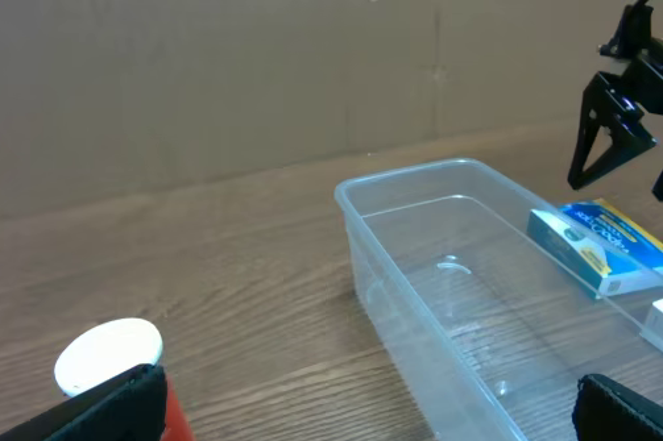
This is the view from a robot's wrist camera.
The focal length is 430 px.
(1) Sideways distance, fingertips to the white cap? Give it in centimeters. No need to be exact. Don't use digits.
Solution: left: nine centimetres
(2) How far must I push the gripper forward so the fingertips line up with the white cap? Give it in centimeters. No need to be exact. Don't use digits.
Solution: five centimetres
